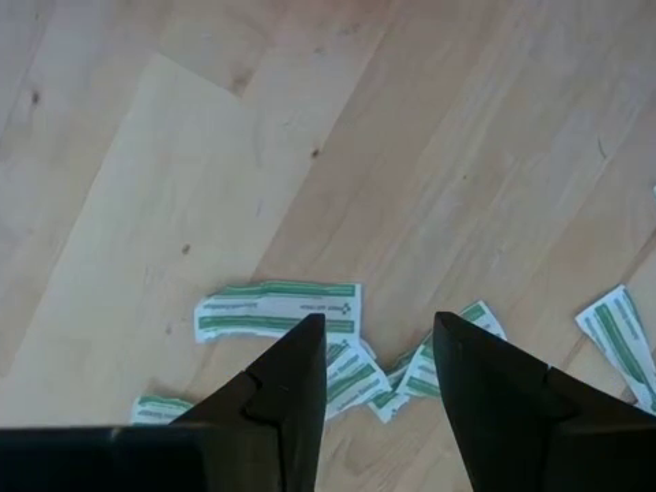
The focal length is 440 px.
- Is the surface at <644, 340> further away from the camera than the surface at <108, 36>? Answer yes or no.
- yes
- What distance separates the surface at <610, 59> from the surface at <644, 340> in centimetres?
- It's about 16.1 cm.
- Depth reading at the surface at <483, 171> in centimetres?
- Approximately 23.3 cm.
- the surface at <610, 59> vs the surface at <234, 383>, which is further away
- The surface at <610, 59> sits farther back.
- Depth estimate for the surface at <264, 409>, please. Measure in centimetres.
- It's about 6.2 cm away.
